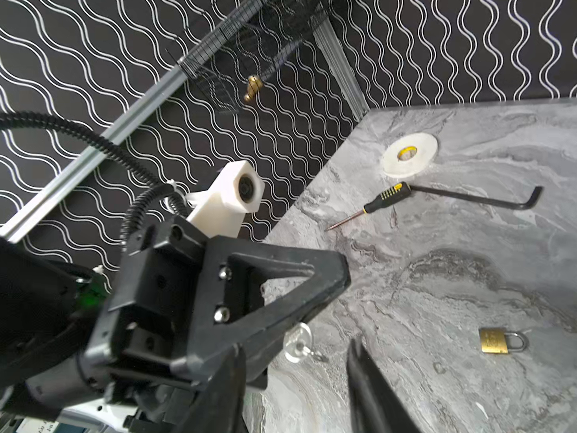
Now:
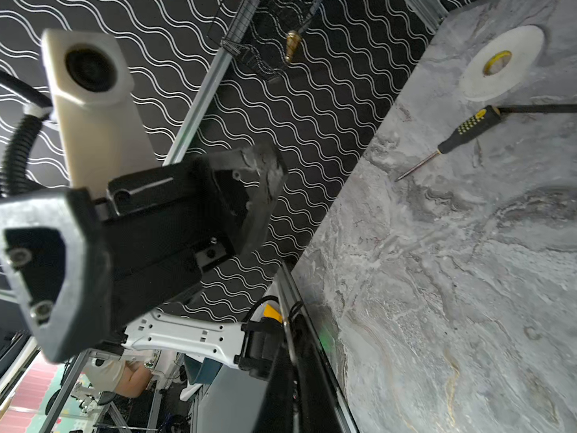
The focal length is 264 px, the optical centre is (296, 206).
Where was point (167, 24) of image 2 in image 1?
[122, 22]
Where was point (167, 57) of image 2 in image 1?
[112, 53]
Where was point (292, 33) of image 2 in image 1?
[254, 78]
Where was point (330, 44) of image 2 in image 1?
[280, 100]
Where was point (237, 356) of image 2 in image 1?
[130, 417]
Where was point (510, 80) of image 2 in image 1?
[416, 167]
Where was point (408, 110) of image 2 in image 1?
[337, 173]
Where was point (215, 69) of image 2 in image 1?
[166, 83]
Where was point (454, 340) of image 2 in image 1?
hidden
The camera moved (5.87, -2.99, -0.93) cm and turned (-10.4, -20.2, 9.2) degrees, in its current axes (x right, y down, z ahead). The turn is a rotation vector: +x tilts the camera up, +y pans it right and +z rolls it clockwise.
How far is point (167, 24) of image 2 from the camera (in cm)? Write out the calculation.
In image 1: (122, 22)
Lens distortion: small, but non-square pixels can throw off triangulation
Depth by eye ≈ 52.8 cm
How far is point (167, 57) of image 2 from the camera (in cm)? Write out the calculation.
In image 1: (112, 53)
Lens distortion: small, but non-square pixels can throw off triangulation
Depth by eye ≈ 54.3 cm
